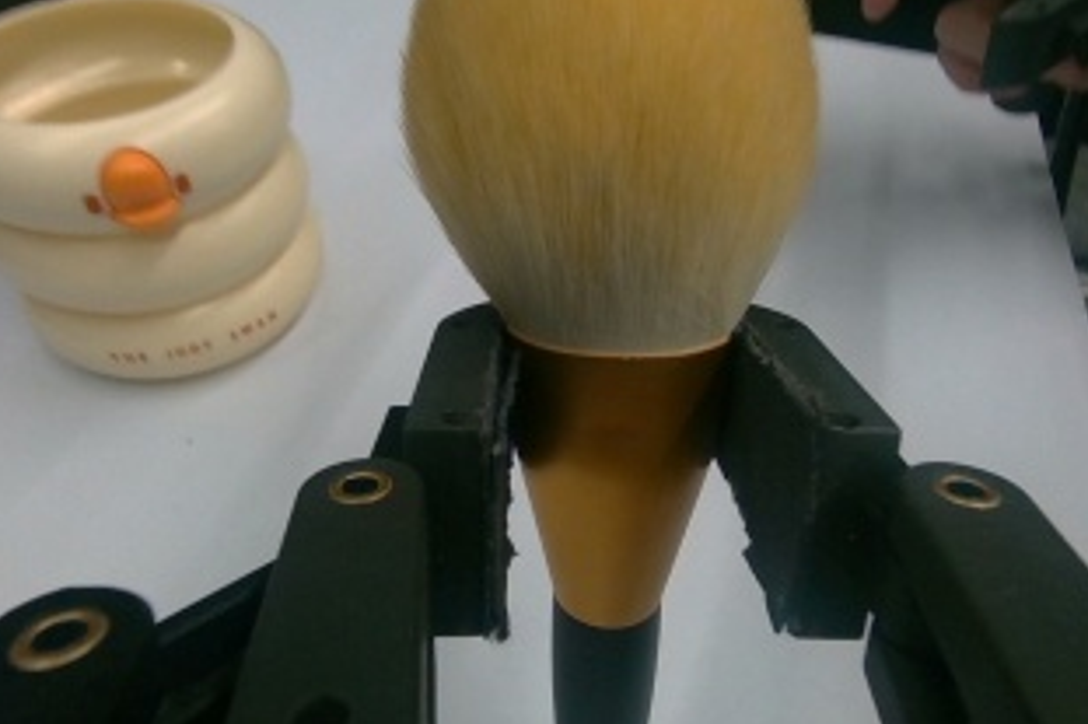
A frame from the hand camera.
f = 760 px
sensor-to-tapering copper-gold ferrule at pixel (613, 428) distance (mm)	92
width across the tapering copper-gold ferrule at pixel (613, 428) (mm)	22
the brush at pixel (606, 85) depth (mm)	71
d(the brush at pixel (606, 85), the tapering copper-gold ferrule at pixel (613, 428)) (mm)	41
